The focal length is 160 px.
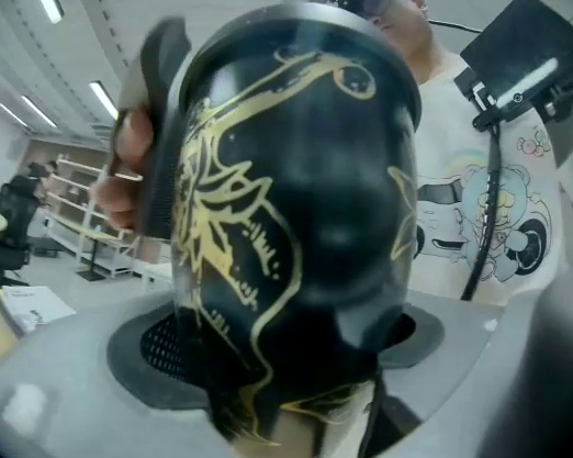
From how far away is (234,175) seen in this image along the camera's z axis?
91 millimetres

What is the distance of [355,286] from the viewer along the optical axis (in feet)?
0.312

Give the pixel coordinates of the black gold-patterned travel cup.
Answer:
[290,169]

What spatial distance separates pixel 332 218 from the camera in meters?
0.090

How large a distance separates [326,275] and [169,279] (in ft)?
5.239

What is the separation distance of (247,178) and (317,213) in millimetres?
45

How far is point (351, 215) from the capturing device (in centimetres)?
9.1

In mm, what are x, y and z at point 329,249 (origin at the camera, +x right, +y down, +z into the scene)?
(24, 12, 92)

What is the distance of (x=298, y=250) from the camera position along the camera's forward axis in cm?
9.2

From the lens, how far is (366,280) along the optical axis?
0.096 m

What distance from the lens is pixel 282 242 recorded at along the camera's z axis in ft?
0.300

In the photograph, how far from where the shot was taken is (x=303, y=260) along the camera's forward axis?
9.3 centimetres

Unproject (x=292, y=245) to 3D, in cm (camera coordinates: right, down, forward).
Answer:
(0.3, 0.9, 9.2)
